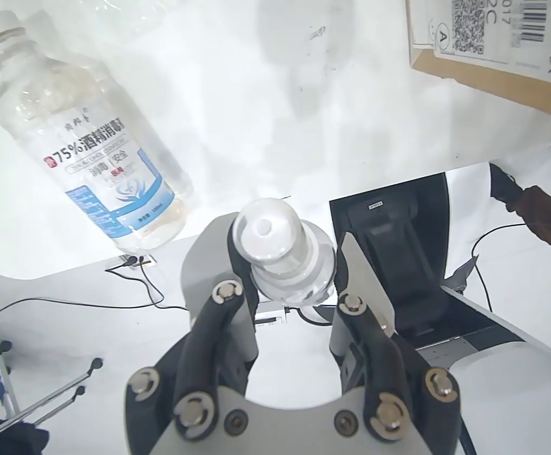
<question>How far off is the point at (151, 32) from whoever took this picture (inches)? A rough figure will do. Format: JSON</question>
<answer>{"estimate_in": 7}</answer>
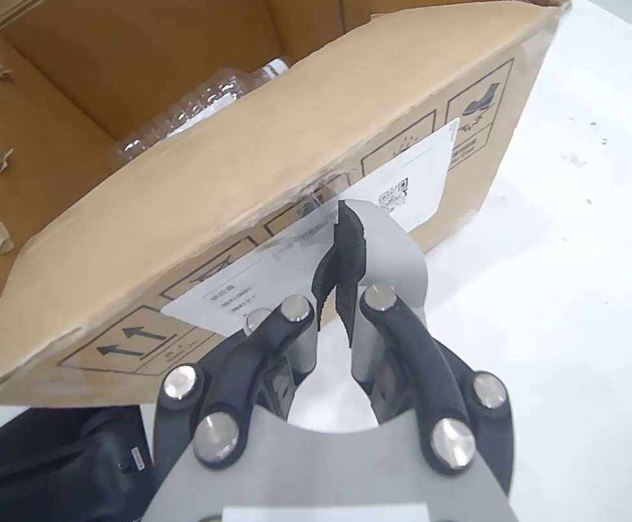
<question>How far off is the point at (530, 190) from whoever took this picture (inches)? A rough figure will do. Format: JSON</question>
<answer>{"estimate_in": 9}</answer>
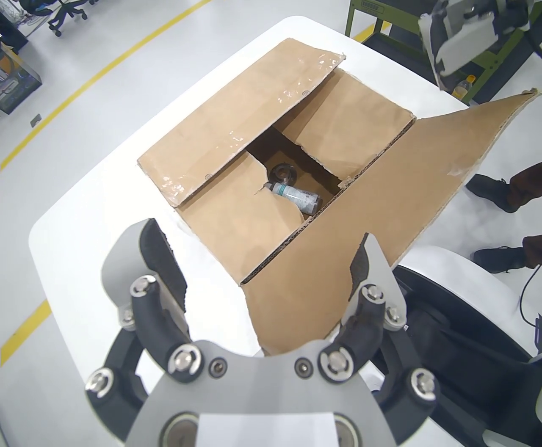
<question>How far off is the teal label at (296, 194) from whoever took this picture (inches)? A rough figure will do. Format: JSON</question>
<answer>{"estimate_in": 15}</answer>
